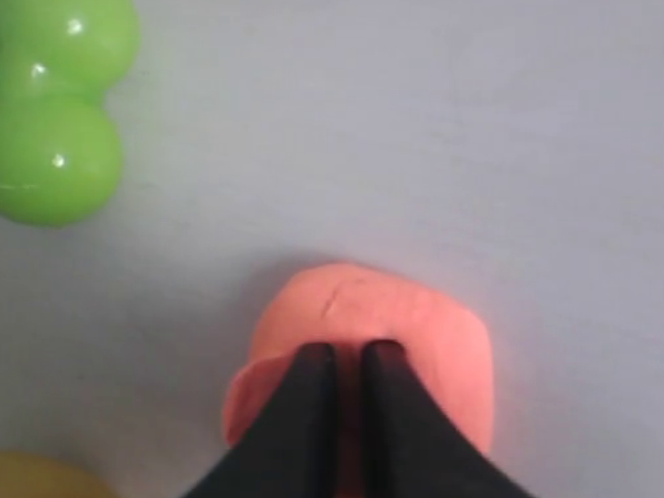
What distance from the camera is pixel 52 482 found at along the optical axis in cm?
12.7

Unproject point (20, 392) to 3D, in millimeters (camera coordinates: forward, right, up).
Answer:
(166, -77, -35)

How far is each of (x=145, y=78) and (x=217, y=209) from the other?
0.120 ft

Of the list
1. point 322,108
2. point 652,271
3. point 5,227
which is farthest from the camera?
point 5,227

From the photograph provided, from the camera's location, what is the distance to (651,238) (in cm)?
11.9

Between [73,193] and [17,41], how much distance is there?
1.28 inches

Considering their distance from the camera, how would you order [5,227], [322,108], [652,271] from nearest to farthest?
1. [652,271]
2. [322,108]
3. [5,227]

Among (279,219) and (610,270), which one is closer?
(610,270)

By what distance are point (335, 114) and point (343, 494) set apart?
0.245 feet

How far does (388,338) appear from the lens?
118mm

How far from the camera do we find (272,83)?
0.469 feet

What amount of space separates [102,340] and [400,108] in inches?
3.50

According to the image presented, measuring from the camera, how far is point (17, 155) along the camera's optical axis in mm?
133

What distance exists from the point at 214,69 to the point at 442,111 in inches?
2.12

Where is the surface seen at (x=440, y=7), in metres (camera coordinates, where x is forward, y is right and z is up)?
(0.131, 0.022, 0.050)

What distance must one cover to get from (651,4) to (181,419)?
130mm

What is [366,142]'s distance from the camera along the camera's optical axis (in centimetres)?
13.6

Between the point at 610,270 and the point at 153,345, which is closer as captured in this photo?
the point at 610,270

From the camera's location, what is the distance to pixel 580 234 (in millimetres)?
123

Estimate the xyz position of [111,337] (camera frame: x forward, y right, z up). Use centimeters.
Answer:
(15.7, -5.2, -2.1)

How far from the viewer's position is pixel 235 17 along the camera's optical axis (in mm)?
146

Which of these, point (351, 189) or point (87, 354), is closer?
point (351, 189)

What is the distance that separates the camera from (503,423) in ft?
0.42
